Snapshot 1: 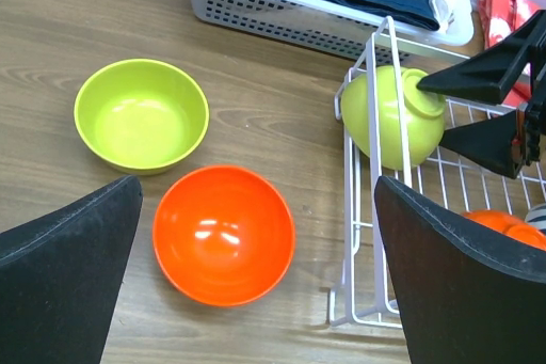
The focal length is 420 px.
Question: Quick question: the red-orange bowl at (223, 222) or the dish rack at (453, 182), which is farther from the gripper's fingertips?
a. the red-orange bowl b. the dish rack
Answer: b

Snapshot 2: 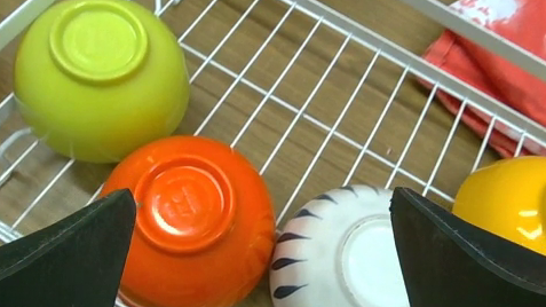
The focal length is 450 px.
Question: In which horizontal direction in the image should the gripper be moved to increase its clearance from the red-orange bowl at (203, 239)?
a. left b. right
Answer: b

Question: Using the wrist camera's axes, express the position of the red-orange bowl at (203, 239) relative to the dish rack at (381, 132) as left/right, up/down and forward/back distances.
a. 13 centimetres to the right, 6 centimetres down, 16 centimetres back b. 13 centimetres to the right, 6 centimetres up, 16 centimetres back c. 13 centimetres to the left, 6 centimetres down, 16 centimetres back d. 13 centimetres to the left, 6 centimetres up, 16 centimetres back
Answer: c

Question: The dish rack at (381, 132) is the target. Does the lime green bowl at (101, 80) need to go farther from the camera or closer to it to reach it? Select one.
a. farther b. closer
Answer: a

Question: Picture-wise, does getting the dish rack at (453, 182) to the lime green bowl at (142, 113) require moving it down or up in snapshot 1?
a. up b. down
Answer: a

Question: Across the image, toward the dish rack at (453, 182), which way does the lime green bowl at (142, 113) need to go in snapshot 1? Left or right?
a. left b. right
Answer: b

